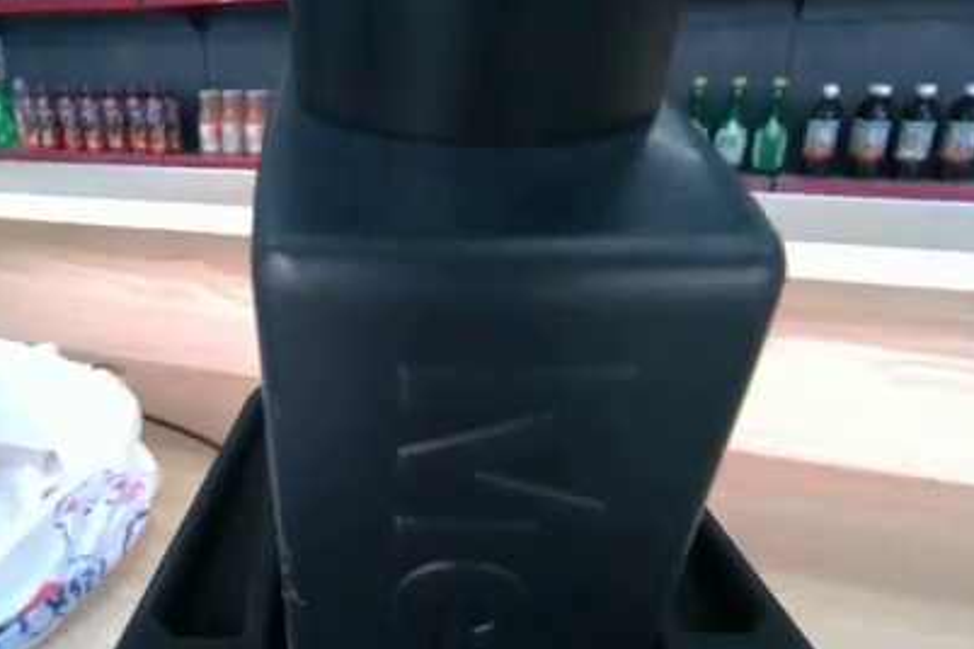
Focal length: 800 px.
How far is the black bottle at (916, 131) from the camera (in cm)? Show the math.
Actual span ≈ 19.1 cm
Edge pixels: (908, 179), (926, 83)
Apparent span = √((926 − 908)² + (179 − 83)²) = 98 px
Depth = focal length × actual span ÷ apparent span = 800 × 19.1 ÷ 98 = 155.9 cm
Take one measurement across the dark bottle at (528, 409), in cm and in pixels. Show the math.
Actual span ≈ 3.4 cm
Edge pixels: (267, 409), (737, 409)
Apparent span = 737 − 267 = 470 px
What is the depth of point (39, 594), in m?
0.404
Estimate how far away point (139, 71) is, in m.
2.291
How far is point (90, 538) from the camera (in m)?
0.440
